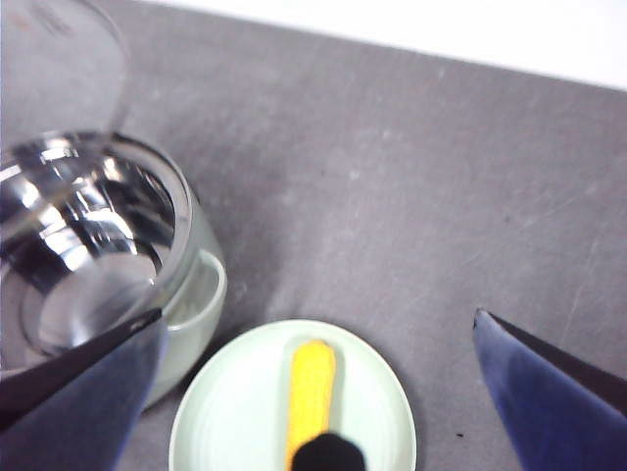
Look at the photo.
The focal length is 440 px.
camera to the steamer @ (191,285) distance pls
Relative to the camera, the steamer @ (191,285) sits at a depth of 33.9 cm.
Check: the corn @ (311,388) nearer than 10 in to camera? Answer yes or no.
no
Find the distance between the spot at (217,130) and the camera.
The distance from the camera to the spot at (217,130) is 60.7 cm.
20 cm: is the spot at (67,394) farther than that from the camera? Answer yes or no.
no
